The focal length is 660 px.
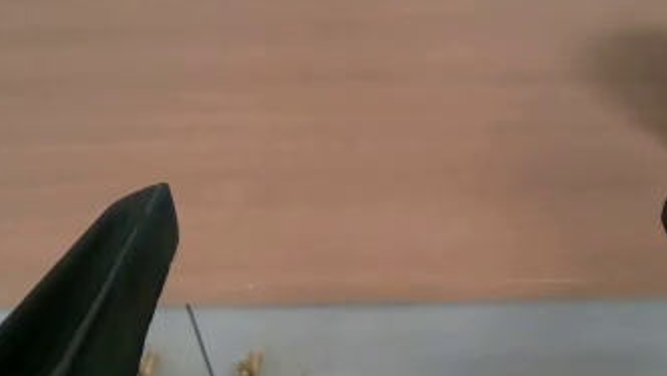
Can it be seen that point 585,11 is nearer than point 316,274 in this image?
No

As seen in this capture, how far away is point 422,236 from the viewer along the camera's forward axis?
0.440 metres

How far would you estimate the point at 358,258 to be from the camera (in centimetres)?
42.7

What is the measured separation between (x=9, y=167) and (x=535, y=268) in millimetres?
408

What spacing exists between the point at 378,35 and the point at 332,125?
0.160m

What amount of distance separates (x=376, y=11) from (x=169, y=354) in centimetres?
42.5

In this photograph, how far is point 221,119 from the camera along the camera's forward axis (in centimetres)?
56.3

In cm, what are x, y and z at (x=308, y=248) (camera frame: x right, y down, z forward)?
(-1.7, 4.0, 43.9)

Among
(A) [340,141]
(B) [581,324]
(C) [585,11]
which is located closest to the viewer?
(B) [581,324]

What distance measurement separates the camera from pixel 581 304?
1.297 feet

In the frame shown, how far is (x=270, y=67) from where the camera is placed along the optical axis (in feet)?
2.053

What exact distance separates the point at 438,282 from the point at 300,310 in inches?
3.49

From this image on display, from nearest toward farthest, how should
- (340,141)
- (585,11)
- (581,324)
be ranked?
(581,324), (340,141), (585,11)

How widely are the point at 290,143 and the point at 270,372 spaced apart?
7.10 inches

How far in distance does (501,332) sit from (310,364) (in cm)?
13.4

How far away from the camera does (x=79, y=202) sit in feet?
1.623

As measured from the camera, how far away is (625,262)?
16.15 inches

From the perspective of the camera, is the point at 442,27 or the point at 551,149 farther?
the point at 442,27

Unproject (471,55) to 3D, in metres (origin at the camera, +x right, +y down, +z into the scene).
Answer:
(0.130, -0.125, 0.622)

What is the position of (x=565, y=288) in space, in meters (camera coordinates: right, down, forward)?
(0.144, 0.062, 0.397)

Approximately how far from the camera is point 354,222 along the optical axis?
1.494 feet

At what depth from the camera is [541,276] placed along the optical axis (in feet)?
1.331

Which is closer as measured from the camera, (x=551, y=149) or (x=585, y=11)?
(x=551, y=149)
